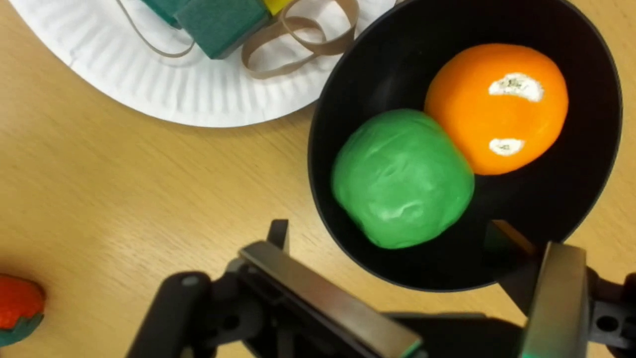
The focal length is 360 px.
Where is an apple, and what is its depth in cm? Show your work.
Position in the image: (402, 179)
Opposite edges: (359, 127), (443, 231)
Apparent size = √((443 − 359)² + (231 − 127)²) = 134 px
Real size ≈ 7.4 cm
Distance = focal length × real size ÷ apparent size = 360 × 7.4 ÷ 134 = 19.9 cm
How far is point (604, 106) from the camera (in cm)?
19.1
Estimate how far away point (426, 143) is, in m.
0.185
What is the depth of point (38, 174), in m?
0.242
